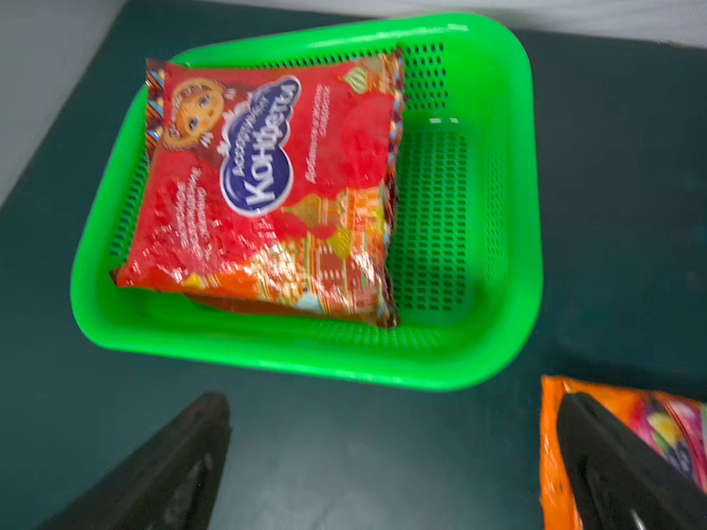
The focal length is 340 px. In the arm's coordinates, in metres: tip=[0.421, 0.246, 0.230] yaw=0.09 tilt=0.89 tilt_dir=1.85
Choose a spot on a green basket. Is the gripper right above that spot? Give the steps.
Green basket: pixel (466, 265)
Going straight down, the gripper lands at: (443, 394)
Error right in the picture ≈ 0.028 m
Error up in the picture ≈ 0.100 m
Picture right, in the arm's axes = (cos(yaw), sin(yaw)) = (cos(0.09), sin(0.09)) = (0.996, 0.090)
Picture up, in the arm's axes = (-sin(yaw), cos(yaw)) = (-0.090, 0.996)
Move = error right * picture right + error up * picture up = 0.028 * (0.996, 0.090) + 0.100 * (-0.090, 0.996) = (0.019, 0.102) m
Target = tip + move = (0.421, 0.246) + (0.019, 0.102) = (0.440, 0.348) m
Length of the move = sqrt(0.019^2 + 0.102^2) = 0.104 m
Lined up (within 0.02 m)? 0.104 >= 0.02, so no
